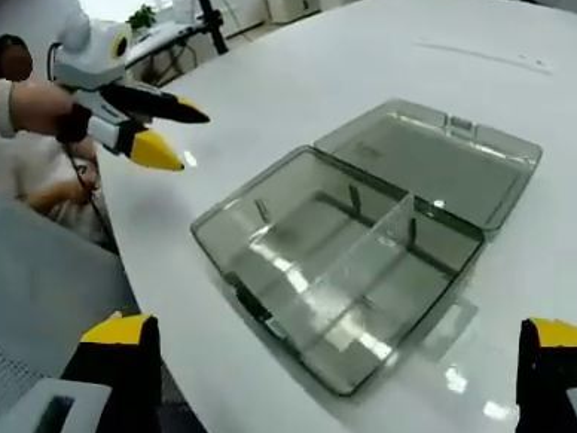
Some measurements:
Need depth of point (255,78) from the camera.
53.8 cm
Need depth of point (393,148) from the camera.
24.6 cm
Need depth of point (437,66) from the camera.
38.8 cm
